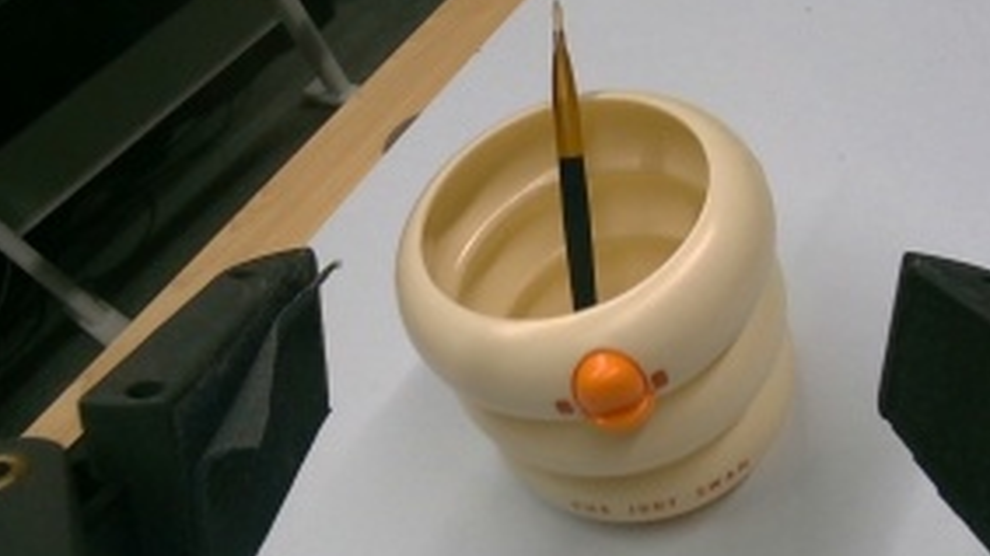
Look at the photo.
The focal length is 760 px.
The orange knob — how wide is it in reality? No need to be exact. 2 centimeters
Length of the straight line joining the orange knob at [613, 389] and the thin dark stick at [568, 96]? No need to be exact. 8 centimeters
